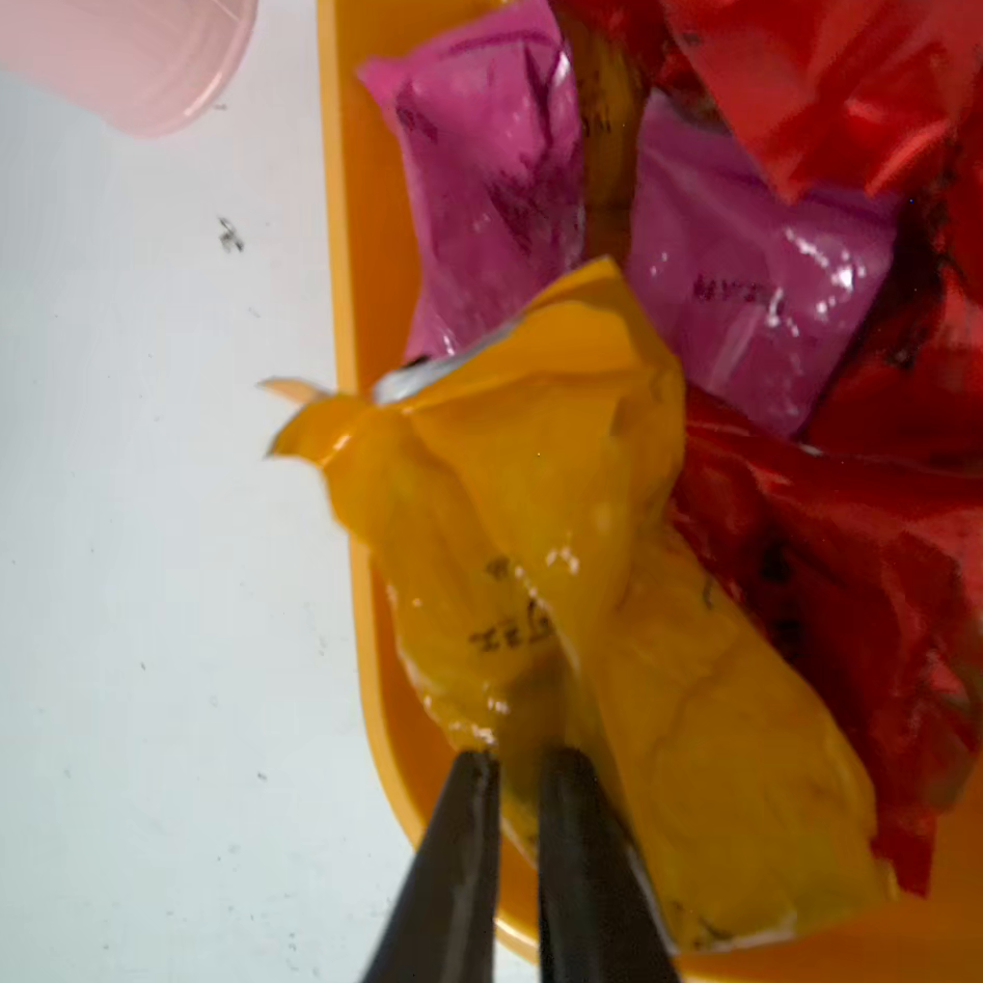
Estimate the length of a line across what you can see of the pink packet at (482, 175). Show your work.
True size: about 3.6 cm
Opposite edges: (408, 188), (582, 159)
Apparent size = sqrt((582 - 408)^2 + (188 - 159)^2) = 176 px
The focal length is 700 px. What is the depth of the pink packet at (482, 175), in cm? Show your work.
Depth = focal length * true size / apparent size = 700 * 3.6 / 176 = 14.3 cm
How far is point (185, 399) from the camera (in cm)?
25.8
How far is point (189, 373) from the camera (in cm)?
25.8
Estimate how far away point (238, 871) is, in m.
0.233
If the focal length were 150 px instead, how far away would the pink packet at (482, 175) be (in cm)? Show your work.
Depth = focal length * true size / apparent size = 150 * 3.6 / 176 = 3.1 cm
